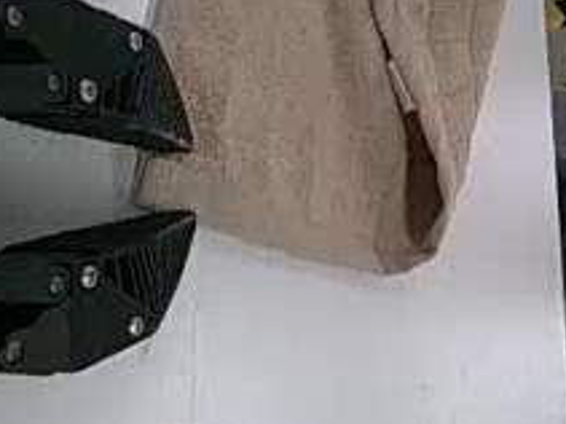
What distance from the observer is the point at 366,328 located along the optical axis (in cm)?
30.2

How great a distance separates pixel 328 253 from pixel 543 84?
1.431ft

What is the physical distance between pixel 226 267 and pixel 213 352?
0.108 feet

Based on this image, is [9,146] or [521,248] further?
[521,248]

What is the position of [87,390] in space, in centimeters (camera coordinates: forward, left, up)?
(19.5, 5.8, -5.4)

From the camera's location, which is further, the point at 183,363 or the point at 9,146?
the point at 183,363

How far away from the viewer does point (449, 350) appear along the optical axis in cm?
36.8

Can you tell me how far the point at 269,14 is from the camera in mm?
261

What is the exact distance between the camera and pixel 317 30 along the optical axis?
279 millimetres

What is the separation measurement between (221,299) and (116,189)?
57mm

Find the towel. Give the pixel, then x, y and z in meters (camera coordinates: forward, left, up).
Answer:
(283, 103), at (0.263, -0.001, 0.049)

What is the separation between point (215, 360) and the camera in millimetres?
231

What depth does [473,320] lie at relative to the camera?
15.81 inches

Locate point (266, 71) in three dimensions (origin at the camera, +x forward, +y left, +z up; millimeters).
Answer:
(257, 6, 62)

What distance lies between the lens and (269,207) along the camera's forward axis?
0.254 m

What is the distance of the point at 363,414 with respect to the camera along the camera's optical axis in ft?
0.962

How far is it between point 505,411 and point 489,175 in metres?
0.184

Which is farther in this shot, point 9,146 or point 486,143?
point 486,143
